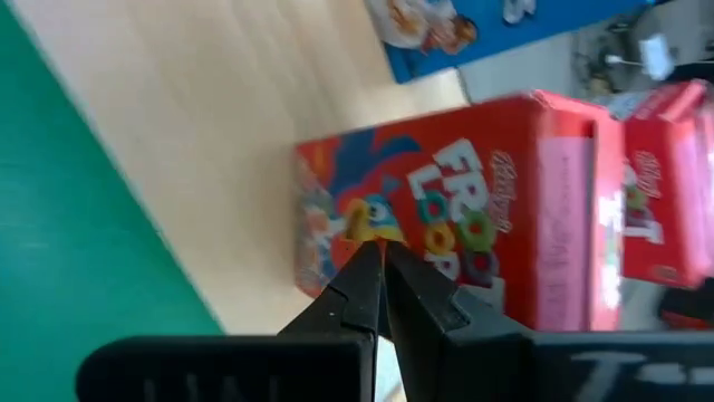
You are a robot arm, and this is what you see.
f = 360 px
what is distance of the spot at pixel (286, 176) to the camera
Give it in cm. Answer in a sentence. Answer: The range from the camera to the spot at pixel (286, 176) is 17.7cm.
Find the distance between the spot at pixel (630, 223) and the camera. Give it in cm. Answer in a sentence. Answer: The picture puts the spot at pixel (630, 223) at a depth of 14.8cm.
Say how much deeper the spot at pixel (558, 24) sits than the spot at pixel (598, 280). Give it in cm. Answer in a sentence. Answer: The depth gap between the spot at pixel (598, 280) and the farther spot at pixel (558, 24) is 3.7cm.
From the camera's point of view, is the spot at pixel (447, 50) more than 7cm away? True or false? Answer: true
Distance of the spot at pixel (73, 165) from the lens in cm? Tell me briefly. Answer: The depth of the spot at pixel (73, 165) is 24.9cm.
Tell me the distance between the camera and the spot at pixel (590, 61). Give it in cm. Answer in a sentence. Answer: The estimated depth of the spot at pixel (590, 61) from the camera is 225.0cm.
